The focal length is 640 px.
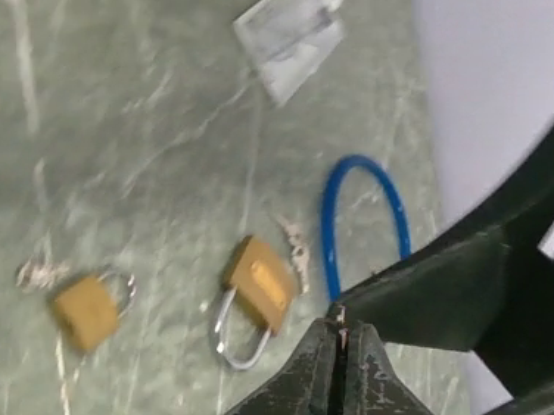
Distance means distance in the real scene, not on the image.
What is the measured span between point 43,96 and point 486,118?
66.0cm

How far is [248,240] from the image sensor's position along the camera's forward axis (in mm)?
502

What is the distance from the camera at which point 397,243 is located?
73.5 centimetres

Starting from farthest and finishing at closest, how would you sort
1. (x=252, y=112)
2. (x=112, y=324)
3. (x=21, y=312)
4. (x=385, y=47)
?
(x=385, y=47), (x=252, y=112), (x=112, y=324), (x=21, y=312)

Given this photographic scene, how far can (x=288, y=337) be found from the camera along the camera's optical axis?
0.54 meters

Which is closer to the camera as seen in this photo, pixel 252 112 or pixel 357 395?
pixel 357 395

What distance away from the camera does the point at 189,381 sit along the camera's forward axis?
44.2 cm

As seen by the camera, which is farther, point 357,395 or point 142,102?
point 142,102

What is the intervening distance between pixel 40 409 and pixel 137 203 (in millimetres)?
143

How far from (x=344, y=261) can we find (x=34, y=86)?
33.5 centimetres

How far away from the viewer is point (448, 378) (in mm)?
784

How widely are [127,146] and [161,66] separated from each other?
7.4 centimetres

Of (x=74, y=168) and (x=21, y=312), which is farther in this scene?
(x=74, y=168)

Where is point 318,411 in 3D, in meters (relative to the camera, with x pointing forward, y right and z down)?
(0.090, 0.006, 0.029)

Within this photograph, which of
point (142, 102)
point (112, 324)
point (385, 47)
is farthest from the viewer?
point (385, 47)

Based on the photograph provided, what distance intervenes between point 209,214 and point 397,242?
1.022 feet

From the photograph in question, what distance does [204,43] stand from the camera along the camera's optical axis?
0.52 meters

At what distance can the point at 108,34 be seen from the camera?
17.62 inches

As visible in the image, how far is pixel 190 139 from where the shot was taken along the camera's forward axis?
49.0 centimetres

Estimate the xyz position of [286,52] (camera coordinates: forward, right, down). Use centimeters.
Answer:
(61.3, 1.1, -14.4)

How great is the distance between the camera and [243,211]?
523mm

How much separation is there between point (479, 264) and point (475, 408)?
747mm

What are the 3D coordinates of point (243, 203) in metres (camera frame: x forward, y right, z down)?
(0.525, -0.025, -0.002)
